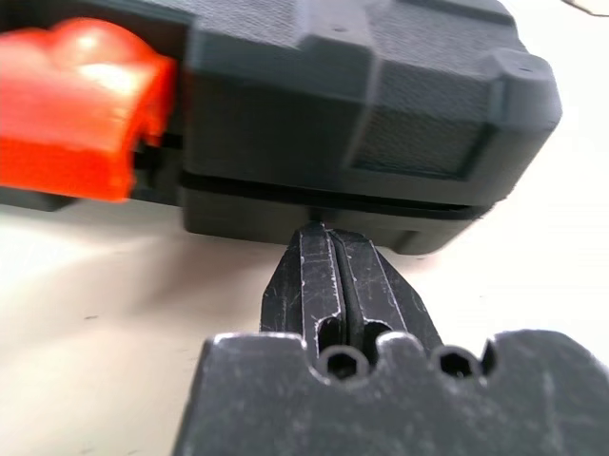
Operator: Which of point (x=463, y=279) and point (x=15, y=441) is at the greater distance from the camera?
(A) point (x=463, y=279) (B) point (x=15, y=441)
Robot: (A) point (x=463, y=279)
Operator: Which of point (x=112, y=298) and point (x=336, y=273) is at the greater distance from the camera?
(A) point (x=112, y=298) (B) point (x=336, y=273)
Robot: (A) point (x=112, y=298)
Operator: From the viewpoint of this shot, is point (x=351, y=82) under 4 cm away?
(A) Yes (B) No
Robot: (B) No
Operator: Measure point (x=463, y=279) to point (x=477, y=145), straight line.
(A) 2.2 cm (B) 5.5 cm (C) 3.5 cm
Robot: (B) 5.5 cm
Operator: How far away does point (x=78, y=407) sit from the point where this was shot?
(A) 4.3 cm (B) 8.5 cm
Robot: (B) 8.5 cm
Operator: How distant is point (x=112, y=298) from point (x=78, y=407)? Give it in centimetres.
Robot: 2.6 cm.
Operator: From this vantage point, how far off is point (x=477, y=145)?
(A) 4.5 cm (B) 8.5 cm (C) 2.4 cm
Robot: (B) 8.5 cm
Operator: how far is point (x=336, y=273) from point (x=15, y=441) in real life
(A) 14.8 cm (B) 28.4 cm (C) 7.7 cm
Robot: (C) 7.7 cm
